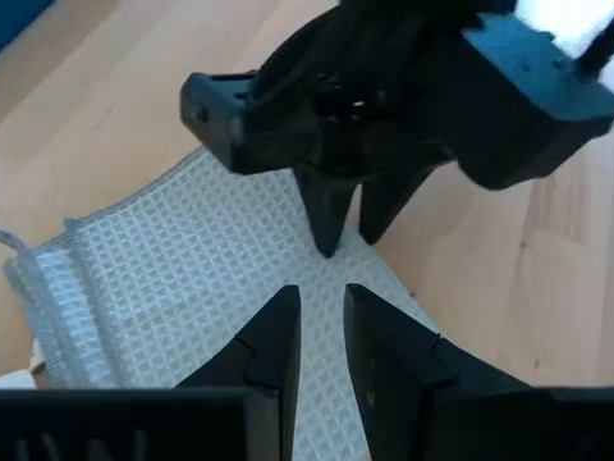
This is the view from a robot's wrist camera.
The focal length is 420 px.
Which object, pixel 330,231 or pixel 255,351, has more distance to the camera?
pixel 330,231
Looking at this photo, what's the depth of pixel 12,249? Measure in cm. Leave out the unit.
24.6
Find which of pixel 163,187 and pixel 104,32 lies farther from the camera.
pixel 104,32
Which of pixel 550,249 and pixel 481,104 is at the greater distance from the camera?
pixel 550,249
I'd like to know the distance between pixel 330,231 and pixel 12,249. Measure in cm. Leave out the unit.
19.9
